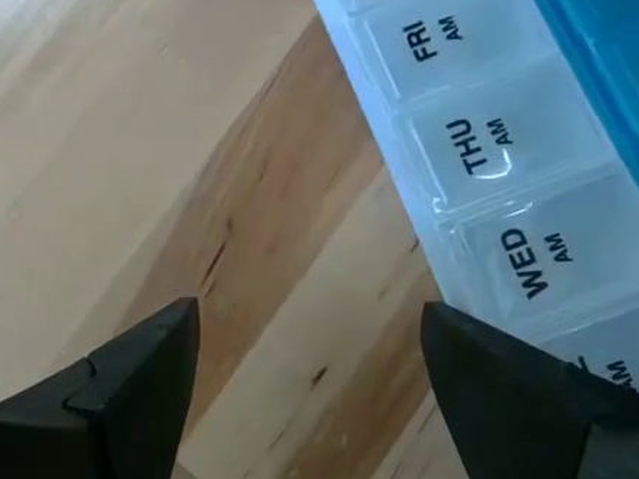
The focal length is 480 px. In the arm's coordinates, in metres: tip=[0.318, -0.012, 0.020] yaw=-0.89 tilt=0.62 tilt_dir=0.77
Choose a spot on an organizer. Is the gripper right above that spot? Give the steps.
Organizer: pixel (557, 126)
Spot straight below the gripper: (318, 334)
Gap right in the image ≈ 0.054 m
Gap up in the image ≈ 0.043 m
Image right, in the arm's axes = (cos(yaw), sin(yaw)) = (cos(-0.89), sin(-0.89)) = (0.629, -0.777)
Image up, in the arm's axes = (-sin(yaw), cos(yaw)) = (0.777, 0.629)
Move = gap right × image right + gap up × image up = 0.054 × (0.629, -0.777) + 0.043 × (0.777, 0.629) = (0.067, -0.015) m
Target = tip + move = (0.318, -0.012) + (0.067, -0.015) = (0.385, -0.027) m
Distance to move = √(0.067² + (-0.015)²) = 0.069 m
Lined up (within 0.02 m)? 0.069 ≥ 0.02, so no
